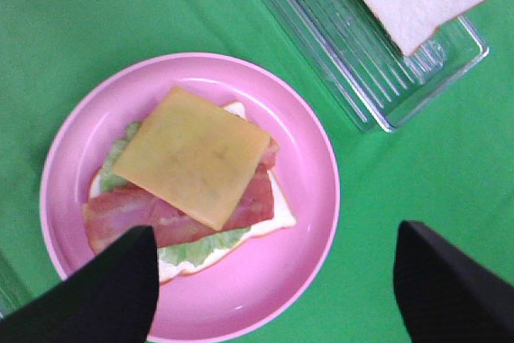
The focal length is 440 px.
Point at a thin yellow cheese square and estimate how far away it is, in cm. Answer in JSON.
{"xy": [193, 153], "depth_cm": 32.0}
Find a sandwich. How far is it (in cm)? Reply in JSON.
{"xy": [189, 173], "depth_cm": 31.5}
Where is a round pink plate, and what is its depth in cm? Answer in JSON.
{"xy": [217, 304], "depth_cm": 32.6}
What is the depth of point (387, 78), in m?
0.422
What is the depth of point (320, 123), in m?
0.356
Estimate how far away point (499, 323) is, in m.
0.072
